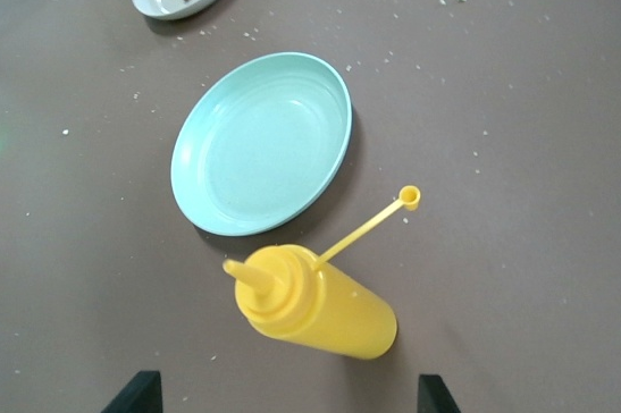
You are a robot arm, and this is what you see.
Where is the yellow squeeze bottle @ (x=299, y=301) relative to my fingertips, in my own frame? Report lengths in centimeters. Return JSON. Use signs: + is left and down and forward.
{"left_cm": 0.0, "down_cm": -2.1, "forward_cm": 3.7}
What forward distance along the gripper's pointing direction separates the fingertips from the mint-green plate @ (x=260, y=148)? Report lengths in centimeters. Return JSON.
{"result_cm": 29.0}
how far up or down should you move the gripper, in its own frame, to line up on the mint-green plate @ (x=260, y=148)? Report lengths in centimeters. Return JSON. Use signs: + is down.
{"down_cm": -10.3}
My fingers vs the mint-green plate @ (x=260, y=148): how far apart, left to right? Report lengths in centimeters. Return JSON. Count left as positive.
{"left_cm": 4.9}
